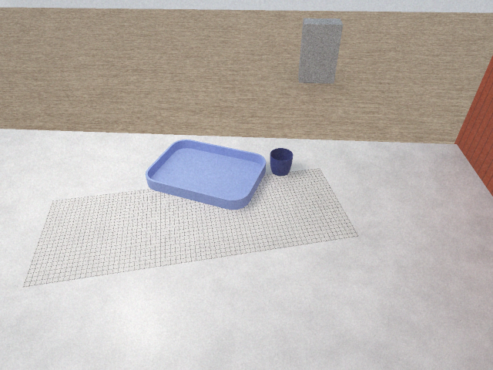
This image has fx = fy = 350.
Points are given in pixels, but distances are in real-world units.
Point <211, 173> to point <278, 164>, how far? 15.7 cm.
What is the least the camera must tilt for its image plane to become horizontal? 50°.
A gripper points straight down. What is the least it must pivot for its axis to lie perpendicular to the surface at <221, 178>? 0°.
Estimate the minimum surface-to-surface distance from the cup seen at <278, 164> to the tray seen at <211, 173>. 0.9 cm.
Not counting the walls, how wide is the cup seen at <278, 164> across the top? 4.9 cm.
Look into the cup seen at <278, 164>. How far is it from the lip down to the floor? 4.1 cm.
